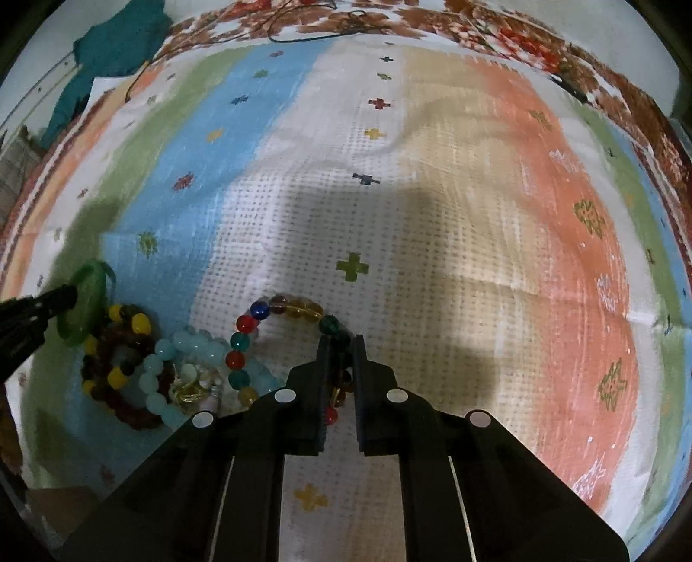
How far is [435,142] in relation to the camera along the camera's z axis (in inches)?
6.71

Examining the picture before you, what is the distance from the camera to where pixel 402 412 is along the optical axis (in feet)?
0.22

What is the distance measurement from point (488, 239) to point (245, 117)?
0.730ft

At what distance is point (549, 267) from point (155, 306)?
0.811 ft

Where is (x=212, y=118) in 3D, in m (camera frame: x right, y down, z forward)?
(-0.132, -0.163, 0.203)

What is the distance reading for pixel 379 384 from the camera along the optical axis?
8.1cm

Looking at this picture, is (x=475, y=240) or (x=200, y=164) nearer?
(x=475, y=240)

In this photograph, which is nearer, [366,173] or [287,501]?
[287,501]

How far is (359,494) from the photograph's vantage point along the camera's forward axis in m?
0.09

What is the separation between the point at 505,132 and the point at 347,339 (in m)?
0.23

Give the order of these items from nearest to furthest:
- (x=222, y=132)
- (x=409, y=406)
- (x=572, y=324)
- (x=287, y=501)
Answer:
(x=409, y=406), (x=287, y=501), (x=572, y=324), (x=222, y=132)

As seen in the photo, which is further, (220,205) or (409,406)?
(220,205)

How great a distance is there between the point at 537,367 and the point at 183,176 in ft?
0.90

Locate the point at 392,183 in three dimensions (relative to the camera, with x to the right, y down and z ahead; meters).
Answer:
(0.028, -0.060, 0.153)

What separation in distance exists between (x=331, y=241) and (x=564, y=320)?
148 millimetres

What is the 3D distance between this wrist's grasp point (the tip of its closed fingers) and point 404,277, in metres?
0.05

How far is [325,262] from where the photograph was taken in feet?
0.45

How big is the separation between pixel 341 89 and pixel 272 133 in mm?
90

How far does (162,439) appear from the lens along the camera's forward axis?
0.10m

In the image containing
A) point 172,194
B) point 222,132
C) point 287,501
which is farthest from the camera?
point 222,132

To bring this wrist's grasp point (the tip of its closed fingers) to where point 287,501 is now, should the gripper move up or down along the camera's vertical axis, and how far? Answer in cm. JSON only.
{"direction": "down", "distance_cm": 6.8}

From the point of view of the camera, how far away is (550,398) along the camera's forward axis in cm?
10.4

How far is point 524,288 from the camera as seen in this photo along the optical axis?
0.418ft

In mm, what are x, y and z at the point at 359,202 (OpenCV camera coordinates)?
(8, -45, 147)

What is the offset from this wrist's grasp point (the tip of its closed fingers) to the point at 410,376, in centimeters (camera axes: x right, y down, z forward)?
(2.9, 0.7, -1.5)

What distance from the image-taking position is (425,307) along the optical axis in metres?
0.13

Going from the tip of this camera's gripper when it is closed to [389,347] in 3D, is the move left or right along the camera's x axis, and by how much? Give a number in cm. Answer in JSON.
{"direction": "right", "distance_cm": 1.9}
